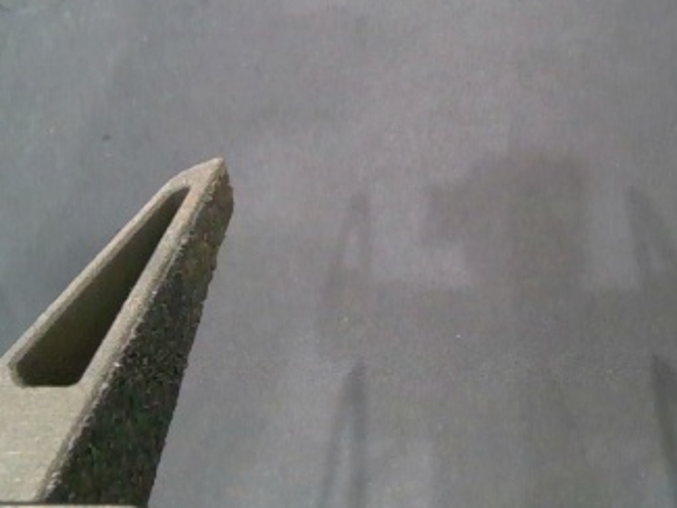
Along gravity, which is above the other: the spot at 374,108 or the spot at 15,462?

the spot at 15,462

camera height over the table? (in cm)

22.9 centimeters

